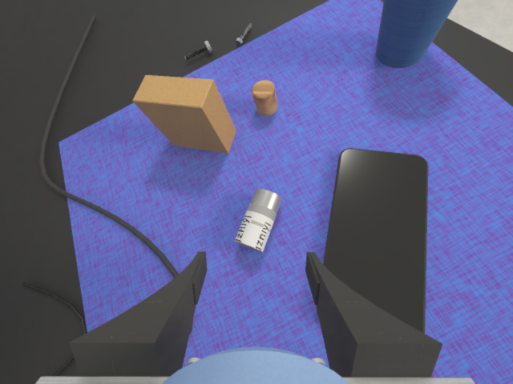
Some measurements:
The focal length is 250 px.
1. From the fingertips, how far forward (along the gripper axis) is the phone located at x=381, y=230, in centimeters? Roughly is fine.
6 centimeters
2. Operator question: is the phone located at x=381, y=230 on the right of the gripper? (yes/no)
Yes
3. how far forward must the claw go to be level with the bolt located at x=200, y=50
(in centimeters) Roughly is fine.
25 centimeters
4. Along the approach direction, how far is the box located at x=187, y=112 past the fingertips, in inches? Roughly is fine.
4 inches
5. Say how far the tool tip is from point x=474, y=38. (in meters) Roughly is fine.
0.33 meters
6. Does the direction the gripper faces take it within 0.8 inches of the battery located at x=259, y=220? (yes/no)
Yes
